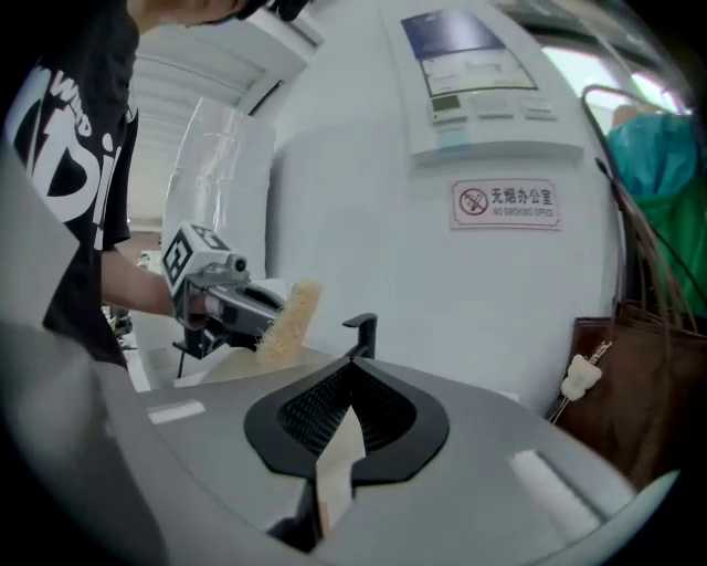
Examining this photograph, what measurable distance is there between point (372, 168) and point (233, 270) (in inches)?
17.30

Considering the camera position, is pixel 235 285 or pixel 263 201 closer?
pixel 235 285

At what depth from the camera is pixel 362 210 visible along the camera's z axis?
0.452m

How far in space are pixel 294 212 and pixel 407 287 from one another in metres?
0.495

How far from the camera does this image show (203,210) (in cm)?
39.9

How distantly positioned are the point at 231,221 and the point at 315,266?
0.338 metres

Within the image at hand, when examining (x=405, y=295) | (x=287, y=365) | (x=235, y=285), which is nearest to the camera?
(x=287, y=365)

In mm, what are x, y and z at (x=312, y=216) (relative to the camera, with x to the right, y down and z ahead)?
(-146, -218, 550)

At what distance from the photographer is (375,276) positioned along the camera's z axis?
0.443m

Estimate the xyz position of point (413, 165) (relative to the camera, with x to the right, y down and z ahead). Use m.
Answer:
(0.153, -0.293, 0.369)

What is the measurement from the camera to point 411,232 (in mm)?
388

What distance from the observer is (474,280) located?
1.038ft

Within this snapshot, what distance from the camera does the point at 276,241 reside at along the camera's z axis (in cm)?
66.1

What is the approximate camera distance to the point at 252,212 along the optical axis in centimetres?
54.5

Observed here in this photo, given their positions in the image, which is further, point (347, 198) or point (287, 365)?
point (347, 198)

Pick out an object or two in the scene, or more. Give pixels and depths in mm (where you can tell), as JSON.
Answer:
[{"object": "handle", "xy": [361, 328]}, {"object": "sponge", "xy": [291, 322], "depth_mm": 138}]

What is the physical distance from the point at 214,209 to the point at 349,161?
0.464m

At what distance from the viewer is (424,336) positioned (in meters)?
0.377
